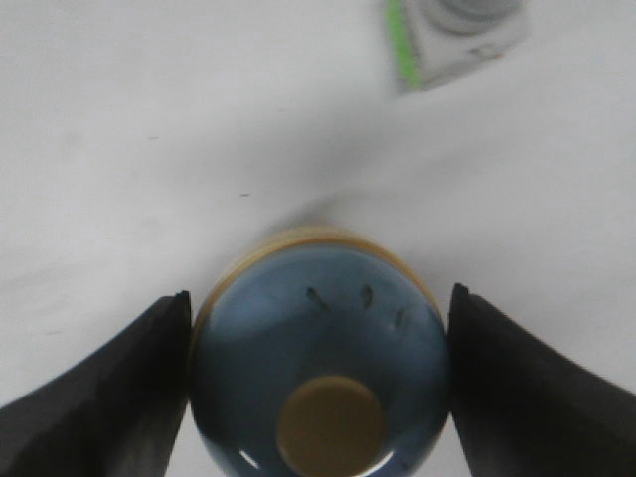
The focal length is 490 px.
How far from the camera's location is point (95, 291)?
6.93 inches

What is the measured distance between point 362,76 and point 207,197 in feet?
0.240

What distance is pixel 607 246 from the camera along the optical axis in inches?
7.36

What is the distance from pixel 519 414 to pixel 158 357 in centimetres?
6.6

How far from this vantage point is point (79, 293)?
176 millimetres

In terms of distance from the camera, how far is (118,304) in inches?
6.95

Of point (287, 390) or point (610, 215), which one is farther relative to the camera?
point (610, 215)

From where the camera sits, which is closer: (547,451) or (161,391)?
(547,451)

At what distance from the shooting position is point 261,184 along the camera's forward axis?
7.10 inches

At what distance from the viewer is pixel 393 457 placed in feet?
0.296

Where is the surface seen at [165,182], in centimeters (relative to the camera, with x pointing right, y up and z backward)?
(-5.6, 1.2, -17.8)

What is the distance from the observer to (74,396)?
0.072m

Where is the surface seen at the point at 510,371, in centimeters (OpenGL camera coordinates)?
(3.3, -2.7, -8.6)

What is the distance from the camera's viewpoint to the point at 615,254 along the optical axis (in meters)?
0.187

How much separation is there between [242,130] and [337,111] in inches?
1.41

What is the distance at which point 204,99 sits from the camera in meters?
0.179

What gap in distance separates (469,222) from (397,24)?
0.078 metres

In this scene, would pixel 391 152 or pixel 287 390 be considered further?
pixel 391 152

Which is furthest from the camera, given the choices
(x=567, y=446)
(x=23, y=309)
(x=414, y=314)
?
(x=23, y=309)

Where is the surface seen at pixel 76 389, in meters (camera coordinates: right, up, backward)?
(-0.037, -0.026, -0.074)

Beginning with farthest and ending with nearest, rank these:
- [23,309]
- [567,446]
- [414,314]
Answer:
[23,309]
[414,314]
[567,446]

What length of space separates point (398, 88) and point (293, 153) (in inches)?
1.82
